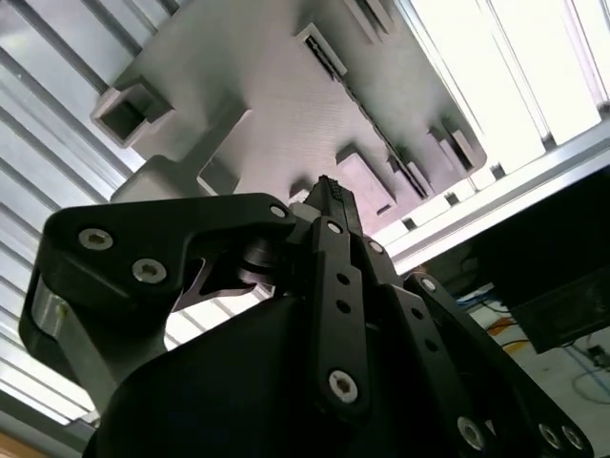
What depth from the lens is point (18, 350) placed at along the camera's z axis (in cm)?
43.8

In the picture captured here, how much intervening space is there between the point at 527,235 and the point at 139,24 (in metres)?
1.186

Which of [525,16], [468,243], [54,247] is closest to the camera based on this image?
[54,247]

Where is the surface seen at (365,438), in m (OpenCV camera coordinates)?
(0.011, 0.036, 0.064)

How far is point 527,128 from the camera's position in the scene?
0.897 ft

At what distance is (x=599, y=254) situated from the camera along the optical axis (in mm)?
921

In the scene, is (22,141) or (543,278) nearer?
(22,141)

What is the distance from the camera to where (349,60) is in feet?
0.820

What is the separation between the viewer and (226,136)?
0.216 meters

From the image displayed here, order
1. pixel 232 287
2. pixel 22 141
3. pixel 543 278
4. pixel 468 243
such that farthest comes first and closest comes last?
pixel 468 243, pixel 543 278, pixel 22 141, pixel 232 287

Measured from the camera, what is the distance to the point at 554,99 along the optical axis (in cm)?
26.1

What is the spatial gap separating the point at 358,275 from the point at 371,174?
0.189 m

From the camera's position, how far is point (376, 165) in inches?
11.29

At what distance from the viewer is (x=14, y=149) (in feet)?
0.988

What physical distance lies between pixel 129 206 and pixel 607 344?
1.825 metres

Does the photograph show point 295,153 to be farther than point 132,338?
Yes

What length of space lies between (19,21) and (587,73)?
0.385 m

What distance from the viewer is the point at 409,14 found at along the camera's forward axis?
0.785 feet

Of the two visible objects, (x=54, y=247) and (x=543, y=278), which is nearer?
(x=54, y=247)

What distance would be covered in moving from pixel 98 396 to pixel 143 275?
2.3 cm

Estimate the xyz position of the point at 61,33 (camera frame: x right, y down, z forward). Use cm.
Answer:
(-16.6, -13.1, 25.5)

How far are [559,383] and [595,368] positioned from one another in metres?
0.146

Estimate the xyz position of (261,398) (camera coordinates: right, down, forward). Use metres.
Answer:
(-0.007, 0.029, 0.064)
